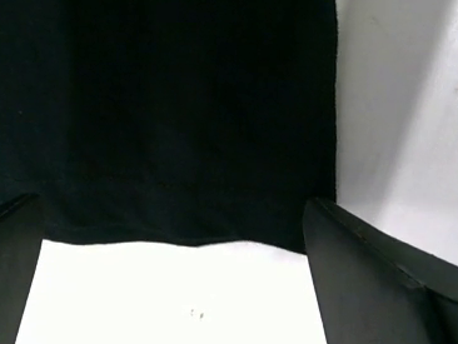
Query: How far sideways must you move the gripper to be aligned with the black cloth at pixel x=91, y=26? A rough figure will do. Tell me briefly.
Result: Roughly 22 mm left for the black cloth at pixel x=91, y=26.
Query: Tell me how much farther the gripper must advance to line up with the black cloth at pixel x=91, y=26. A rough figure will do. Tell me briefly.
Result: About 28 mm, forward only.
